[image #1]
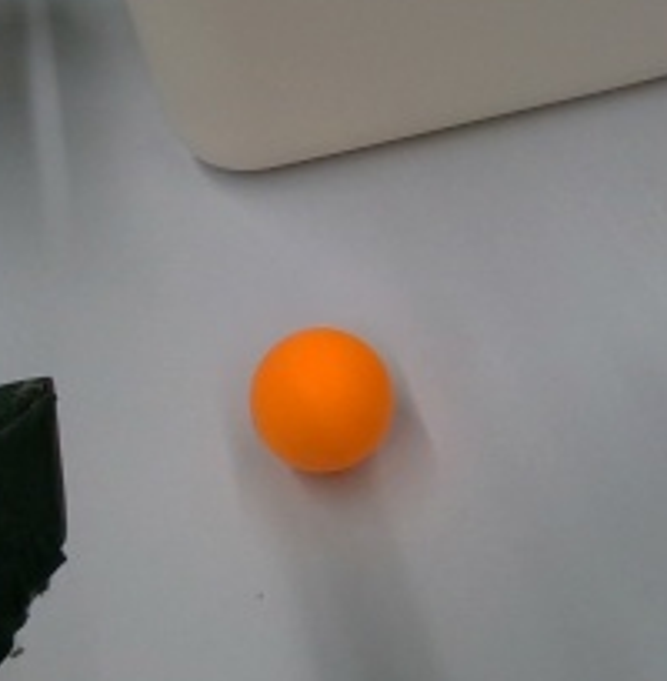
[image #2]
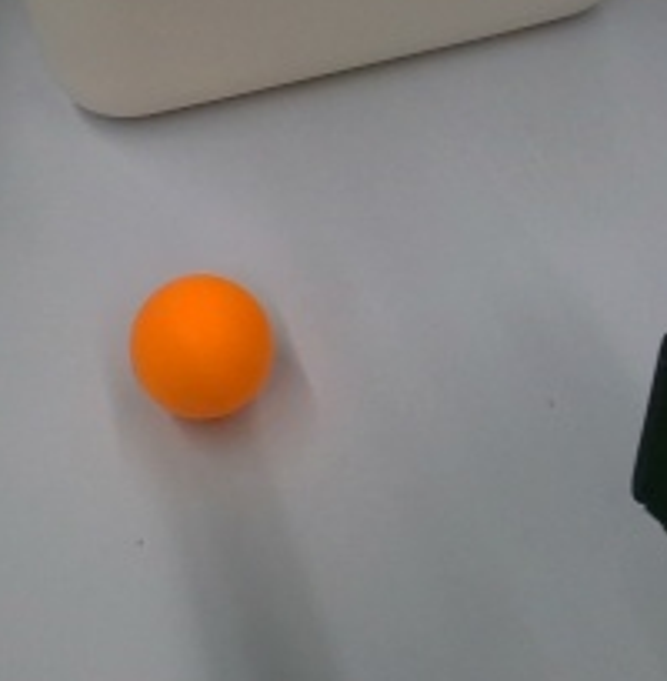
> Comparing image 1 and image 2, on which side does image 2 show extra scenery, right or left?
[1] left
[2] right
[2]
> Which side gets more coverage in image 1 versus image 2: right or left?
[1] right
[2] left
[2]
